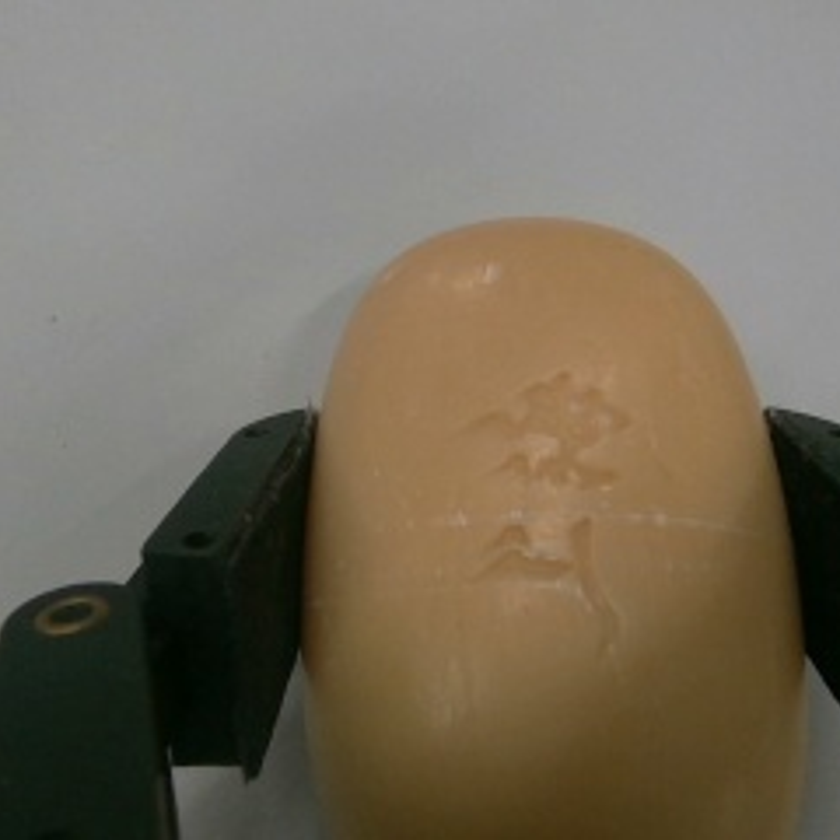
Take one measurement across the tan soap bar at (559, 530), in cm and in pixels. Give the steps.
Actual size ≈ 5.1 cm
Endpoints: (313, 530), (785, 530)
Size in pixels = 785 - 313 = 472 px
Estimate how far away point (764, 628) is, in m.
0.076
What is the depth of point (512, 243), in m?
0.092
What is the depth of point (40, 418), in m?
0.117
